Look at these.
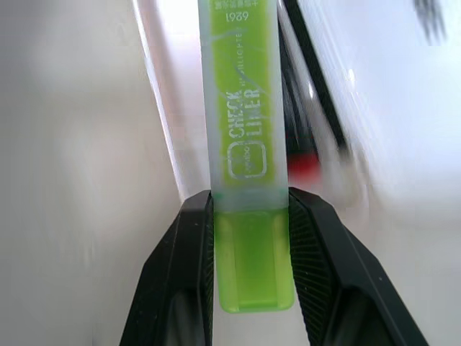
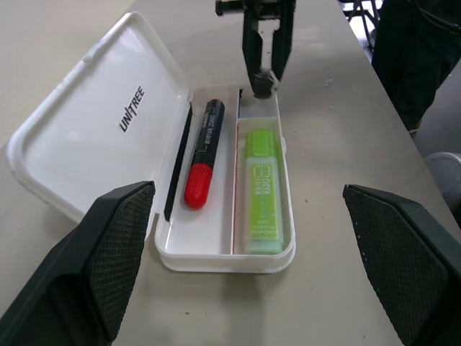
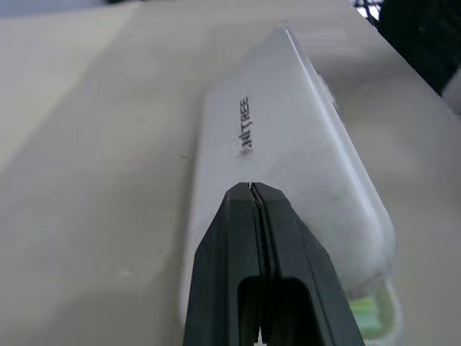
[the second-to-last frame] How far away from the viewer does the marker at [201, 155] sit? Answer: Around 8.6 inches.
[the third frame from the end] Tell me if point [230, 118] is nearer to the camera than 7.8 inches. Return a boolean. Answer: true
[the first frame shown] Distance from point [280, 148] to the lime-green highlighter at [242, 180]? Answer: approx 0.6 inches
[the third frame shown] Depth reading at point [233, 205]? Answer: Its depth is about 2.9 inches.
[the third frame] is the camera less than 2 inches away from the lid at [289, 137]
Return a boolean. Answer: false
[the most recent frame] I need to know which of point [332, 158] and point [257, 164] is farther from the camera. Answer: Point [257, 164] is the farther one.
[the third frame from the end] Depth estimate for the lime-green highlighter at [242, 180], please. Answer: Around 3.4 inches.
